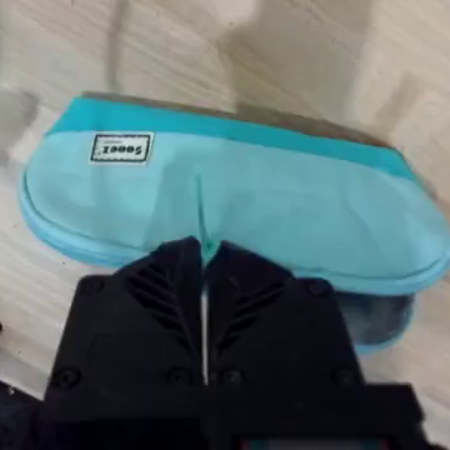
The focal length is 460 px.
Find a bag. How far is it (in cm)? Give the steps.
Position in the image: (298, 214)
Endpoints: (38, 144), (447, 270)
Span in the image = √((447 − 38)² + (270 − 144)²) = 428 px
Actual span ≈ 22.4 cm
Distance from the camera = focal length × actual span / span in the image = 460 × 22.4 / 428 = 24.1 cm
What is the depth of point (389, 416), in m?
0.101
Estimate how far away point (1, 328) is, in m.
0.392
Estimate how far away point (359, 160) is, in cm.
25.4
